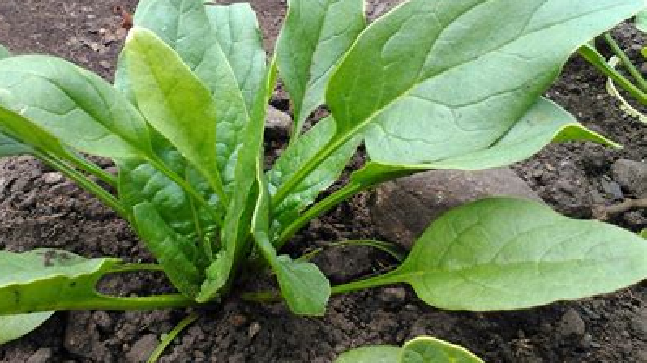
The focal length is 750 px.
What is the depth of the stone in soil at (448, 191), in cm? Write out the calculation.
Endpoints: (374, 224), (516, 172)
Real size: about 5.6 cm
Apparent size = sqrt((516 - 374)^2 + (224 - 172)^2) = 151 px
Depth = focal length * real size / apparent size = 750 * 5.6 / 151 = 27.8 cm
